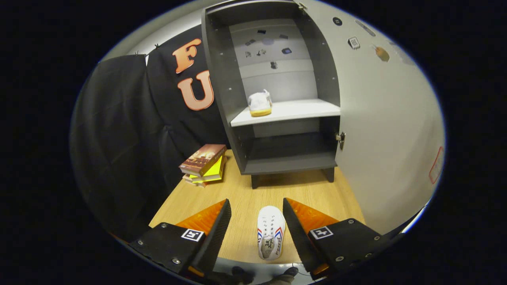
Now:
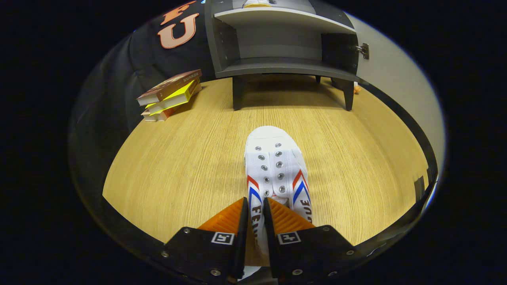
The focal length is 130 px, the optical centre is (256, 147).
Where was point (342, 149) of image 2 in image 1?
hidden
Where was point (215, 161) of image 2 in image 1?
[242, 222]
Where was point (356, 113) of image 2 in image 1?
[337, 183]
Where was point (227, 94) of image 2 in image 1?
hidden
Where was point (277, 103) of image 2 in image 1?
[280, 182]
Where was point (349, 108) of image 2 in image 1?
[331, 181]
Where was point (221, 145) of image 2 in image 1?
[245, 213]
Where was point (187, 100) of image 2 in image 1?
[220, 177]
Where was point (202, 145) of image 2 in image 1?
[234, 212]
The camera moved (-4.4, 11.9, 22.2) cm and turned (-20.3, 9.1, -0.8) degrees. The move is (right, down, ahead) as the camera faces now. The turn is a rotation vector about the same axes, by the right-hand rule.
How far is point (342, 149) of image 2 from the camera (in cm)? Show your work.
Match in image 1: hidden, so can't triangulate
Depth by eye ≈ 21.5 cm
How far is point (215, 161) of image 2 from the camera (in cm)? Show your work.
Match in image 1: (242, 222)
Lens distortion: too large to triangulate
Depth by eye ≈ 22.4 cm
